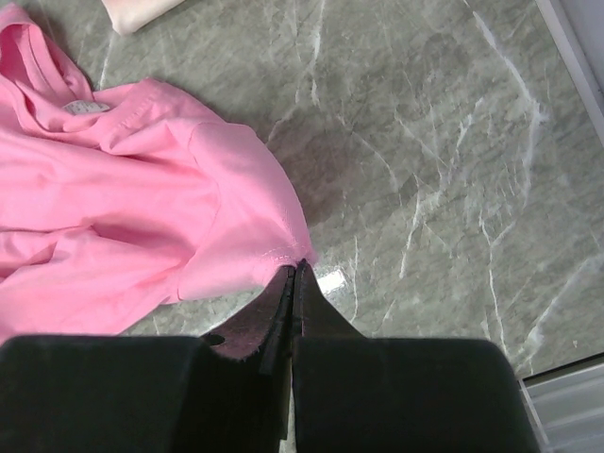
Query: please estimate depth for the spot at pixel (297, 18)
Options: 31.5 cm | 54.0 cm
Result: 31.5 cm
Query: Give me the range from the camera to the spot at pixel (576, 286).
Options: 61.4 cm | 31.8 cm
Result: 31.8 cm
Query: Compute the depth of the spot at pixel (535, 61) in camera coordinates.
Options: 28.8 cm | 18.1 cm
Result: 28.8 cm
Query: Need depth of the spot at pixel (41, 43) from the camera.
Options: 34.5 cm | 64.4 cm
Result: 34.5 cm
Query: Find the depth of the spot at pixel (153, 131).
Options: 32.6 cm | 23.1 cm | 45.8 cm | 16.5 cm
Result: 32.6 cm
